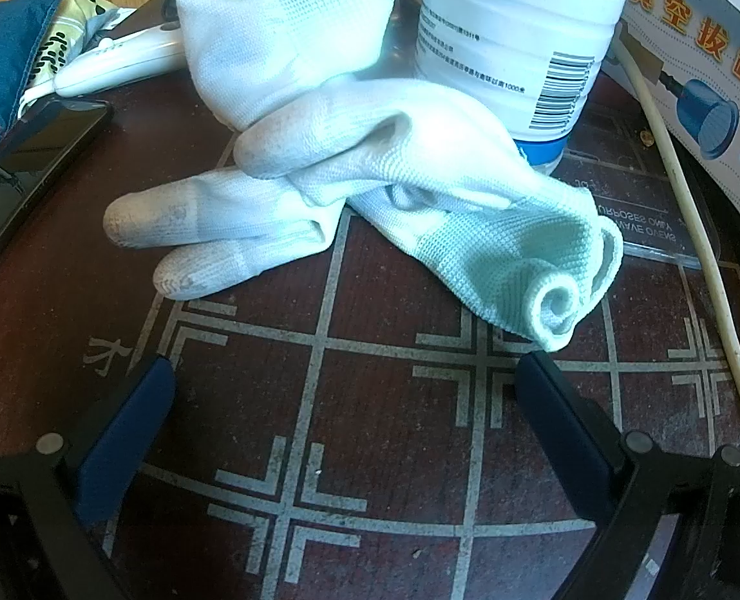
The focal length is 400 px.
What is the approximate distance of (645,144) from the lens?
0.180 meters

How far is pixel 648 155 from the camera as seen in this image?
177mm

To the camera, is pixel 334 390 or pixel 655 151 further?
pixel 655 151

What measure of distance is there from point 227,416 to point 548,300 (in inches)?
3.93

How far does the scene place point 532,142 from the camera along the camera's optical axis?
0.423 feet

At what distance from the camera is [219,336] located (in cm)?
11.6

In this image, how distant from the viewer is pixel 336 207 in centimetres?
12.4

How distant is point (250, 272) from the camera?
0.121 m

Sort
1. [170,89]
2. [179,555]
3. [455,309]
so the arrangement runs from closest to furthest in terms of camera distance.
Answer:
[179,555] < [455,309] < [170,89]

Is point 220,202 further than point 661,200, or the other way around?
point 661,200

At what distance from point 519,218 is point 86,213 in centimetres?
16.8

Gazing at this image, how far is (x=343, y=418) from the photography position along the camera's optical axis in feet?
0.352

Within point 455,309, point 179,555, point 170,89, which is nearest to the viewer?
point 179,555

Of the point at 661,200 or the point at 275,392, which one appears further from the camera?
the point at 661,200

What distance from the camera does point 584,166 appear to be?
165 mm

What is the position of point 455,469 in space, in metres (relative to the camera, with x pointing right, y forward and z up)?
(0.024, 0.102, -0.048)

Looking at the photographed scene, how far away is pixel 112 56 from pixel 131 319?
0.161 meters

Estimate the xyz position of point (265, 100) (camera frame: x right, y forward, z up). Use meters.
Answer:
(-0.029, 0.099, 0.056)

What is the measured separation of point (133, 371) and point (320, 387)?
0.052 metres

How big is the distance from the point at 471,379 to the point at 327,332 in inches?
1.78

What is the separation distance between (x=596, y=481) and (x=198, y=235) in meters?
0.125

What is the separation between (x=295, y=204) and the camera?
11.4cm

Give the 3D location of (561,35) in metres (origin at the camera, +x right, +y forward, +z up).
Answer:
(0.060, 0.090, 0.077)
